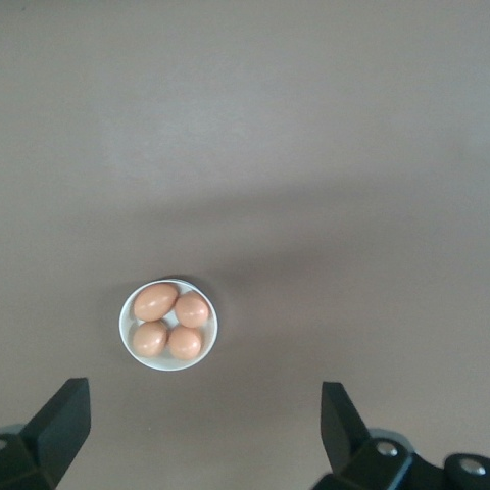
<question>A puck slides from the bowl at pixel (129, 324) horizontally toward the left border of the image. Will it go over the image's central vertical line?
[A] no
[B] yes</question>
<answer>[A] no</answer>
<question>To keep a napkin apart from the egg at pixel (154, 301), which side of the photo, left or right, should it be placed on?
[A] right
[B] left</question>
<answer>[A] right</answer>
